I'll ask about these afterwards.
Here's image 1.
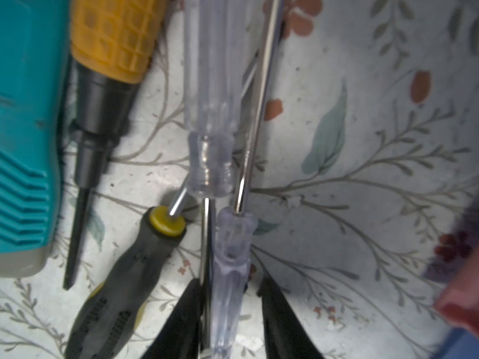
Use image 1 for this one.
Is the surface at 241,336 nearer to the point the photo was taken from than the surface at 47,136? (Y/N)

N

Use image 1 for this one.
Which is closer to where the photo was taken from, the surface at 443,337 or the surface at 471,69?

the surface at 471,69

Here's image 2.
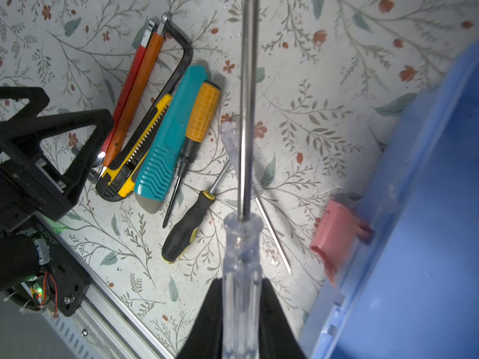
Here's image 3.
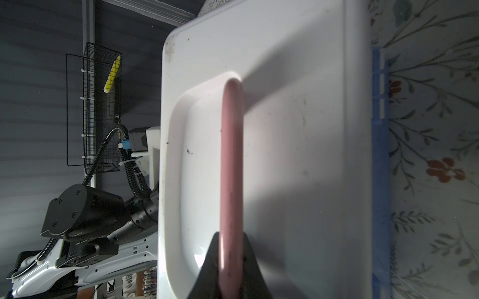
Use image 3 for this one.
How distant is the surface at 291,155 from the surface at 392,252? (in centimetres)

17.3 cm

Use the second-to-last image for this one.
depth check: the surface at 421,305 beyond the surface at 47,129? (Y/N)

Y

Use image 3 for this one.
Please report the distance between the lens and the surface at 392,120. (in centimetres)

15.9 cm

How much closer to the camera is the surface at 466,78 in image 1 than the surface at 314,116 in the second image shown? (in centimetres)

11.8 cm

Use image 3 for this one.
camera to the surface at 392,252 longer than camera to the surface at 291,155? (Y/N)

Y

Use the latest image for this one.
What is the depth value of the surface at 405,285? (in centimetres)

15.0 cm

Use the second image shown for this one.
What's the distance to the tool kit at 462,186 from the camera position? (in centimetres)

15.4 cm

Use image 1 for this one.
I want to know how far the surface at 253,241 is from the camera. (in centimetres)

9.0 cm

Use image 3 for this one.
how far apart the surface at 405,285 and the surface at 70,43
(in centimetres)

94.2 cm

